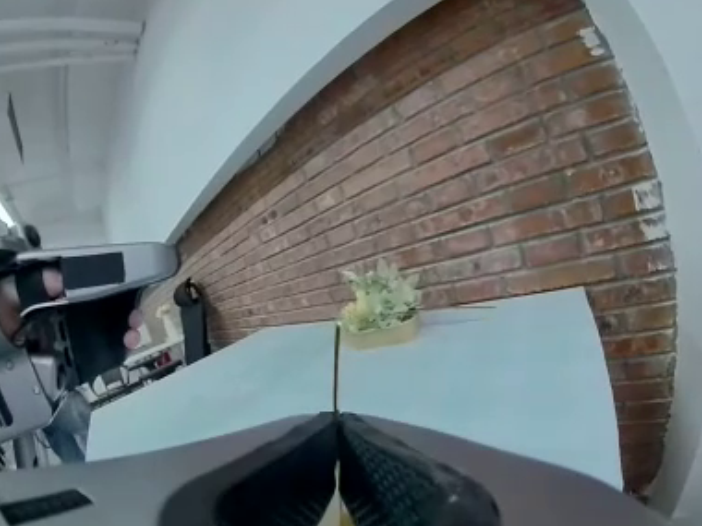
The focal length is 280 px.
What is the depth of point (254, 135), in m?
0.81
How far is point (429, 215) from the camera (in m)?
0.65
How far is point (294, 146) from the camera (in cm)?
86.6
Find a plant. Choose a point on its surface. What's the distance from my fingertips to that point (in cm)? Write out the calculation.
Where the fingertips would meet: at (327, 404), depth ≈ 10.7 cm
Plant: at (383, 294), depth ≈ 60.0 cm
Ahead = object depth − fingertip depth = 60.0 − 10.7 = 49.3 cm
Right of the fingertips ≈ 9.0 cm
Down from the fingertips ≈ -0.7 cm
Distance = √(ahead² + right² + down²) = √(49.3² + 9.0² + (-0.7)²) = 50.1 cm
